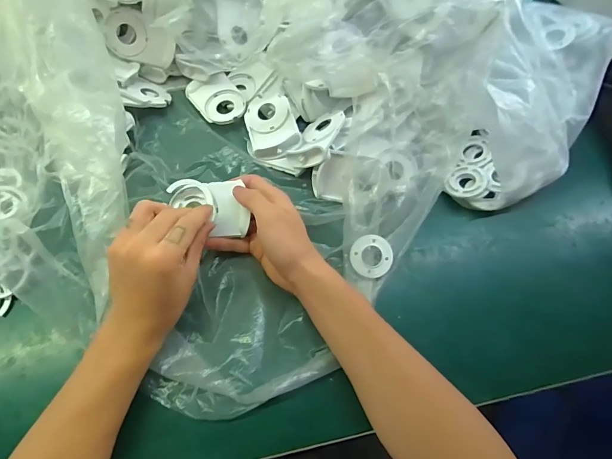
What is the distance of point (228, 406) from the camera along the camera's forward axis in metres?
0.323

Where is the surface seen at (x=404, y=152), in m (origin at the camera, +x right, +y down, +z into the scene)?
(0.113, -0.090, 0.443)

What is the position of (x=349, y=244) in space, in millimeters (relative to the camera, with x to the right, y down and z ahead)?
(44, 16, 388)

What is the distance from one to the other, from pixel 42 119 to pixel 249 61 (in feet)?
0.756

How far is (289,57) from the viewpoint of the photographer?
0.397 m

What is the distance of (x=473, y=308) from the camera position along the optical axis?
41.7 cm

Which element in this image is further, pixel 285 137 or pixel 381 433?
pixel 285 137

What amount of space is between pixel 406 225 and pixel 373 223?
1.59 inches

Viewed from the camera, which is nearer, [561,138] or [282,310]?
[282,310]

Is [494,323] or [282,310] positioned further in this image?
[494,323]

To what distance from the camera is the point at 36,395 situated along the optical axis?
320mm

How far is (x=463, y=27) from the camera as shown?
1.451 feet

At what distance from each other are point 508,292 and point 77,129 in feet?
1.555

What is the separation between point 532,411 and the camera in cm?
110.7

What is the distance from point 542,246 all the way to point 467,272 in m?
0.092

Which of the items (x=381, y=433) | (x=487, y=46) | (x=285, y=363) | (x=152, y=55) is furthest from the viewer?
(x=152, y=55)

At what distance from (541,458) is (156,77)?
1379 mm

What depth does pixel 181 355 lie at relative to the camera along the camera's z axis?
342 millimetres

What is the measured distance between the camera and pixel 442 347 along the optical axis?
393 millimetres

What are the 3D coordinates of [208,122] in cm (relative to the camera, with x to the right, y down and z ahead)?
(-12.4, -13.4, 45.6)

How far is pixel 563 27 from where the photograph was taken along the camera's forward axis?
524mm

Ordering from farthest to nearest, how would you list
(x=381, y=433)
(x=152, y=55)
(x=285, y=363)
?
(x=152, y=55) > (x=285, y=363) > (x=381, y=433)

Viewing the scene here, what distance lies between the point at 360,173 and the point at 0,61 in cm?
40.0
